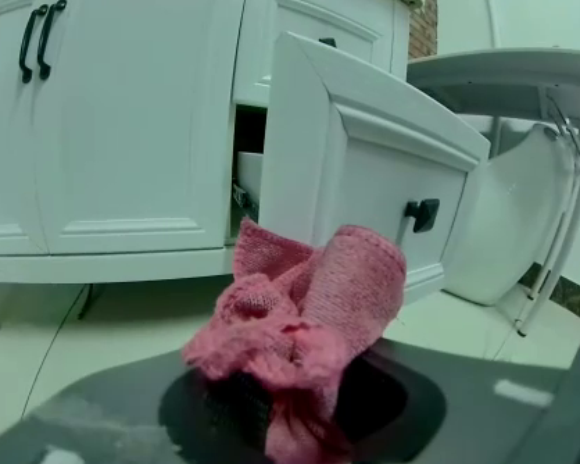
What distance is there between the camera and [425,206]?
159 millimetres

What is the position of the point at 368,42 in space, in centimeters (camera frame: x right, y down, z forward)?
(14.7, -35.0, 29.0)

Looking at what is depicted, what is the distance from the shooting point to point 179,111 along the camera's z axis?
23.9 cm

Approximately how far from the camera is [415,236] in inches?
7.68

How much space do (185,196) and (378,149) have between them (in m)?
0.262

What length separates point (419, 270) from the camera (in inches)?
8.85

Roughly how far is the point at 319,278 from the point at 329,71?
0.350 ft

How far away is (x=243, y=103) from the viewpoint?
10.61 inches

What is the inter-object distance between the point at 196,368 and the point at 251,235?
72 mm

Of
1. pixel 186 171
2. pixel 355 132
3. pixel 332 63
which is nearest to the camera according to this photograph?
pixel 332 63

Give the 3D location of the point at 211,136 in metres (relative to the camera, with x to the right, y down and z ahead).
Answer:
(-0.111, -0.134, 0.269)

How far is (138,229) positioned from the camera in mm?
267

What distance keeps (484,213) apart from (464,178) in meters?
0.428

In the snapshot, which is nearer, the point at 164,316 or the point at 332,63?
the point at 332,63

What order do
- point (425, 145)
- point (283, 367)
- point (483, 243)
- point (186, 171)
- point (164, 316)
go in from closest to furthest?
point (283, 367) < point (425, 145) < point (186, 171) < point (164, 316) < point (483, 243)

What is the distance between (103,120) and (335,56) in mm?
300

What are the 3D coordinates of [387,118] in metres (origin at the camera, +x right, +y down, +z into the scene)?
(0.066, -0.075, 0.121)

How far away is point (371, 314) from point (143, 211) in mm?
314

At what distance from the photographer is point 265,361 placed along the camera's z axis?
6.5cm

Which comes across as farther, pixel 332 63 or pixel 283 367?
pixel 332 63

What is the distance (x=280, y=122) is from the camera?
0.333 feet

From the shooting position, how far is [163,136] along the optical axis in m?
0.243
